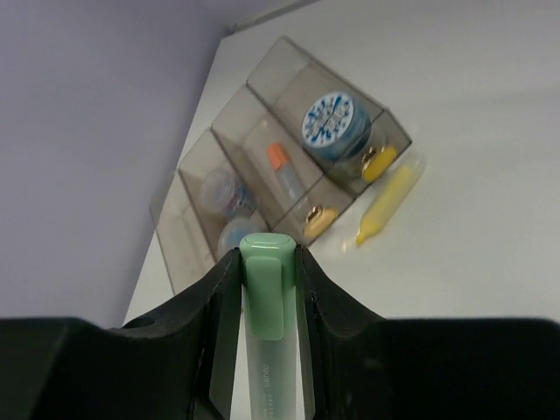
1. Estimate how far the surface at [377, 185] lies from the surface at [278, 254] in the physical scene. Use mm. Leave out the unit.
244
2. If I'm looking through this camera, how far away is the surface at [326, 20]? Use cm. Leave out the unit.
49.7
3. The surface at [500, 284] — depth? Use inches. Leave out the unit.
10.3
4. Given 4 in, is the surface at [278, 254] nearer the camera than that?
No
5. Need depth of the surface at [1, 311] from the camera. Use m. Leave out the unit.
0.488
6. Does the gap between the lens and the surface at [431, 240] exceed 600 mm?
No
